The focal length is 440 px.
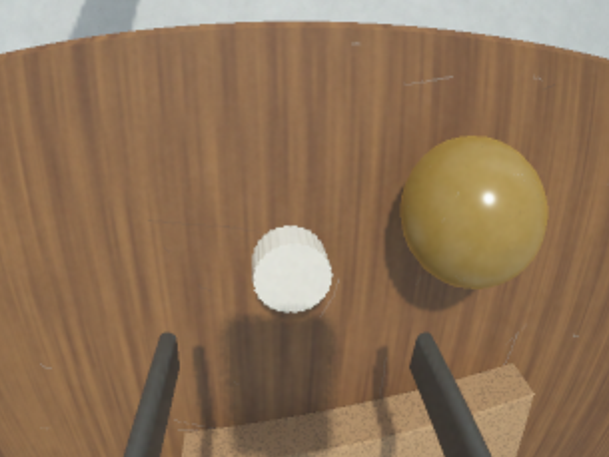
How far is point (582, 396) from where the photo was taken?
0.196 m

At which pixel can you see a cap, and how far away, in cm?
(290, 270), 13.0 cm

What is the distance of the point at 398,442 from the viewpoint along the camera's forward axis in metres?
0.155

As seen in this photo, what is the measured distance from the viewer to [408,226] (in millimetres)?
116

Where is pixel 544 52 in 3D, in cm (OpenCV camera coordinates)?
(8.0, -5.8, 12.6)

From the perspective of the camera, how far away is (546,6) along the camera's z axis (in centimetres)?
84.8

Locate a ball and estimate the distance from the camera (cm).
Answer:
[474,212], 10.1 cm

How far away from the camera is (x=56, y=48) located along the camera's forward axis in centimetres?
10.8

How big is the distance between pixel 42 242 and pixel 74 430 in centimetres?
9.4

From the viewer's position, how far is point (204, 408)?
0.165m

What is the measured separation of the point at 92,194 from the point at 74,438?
0.120 m

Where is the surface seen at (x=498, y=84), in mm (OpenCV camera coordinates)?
(63, -46, 129)

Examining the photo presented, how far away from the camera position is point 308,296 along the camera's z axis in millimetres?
134

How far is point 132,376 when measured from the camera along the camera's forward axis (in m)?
0.155

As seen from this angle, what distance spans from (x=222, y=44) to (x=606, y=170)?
14.5 centimetres
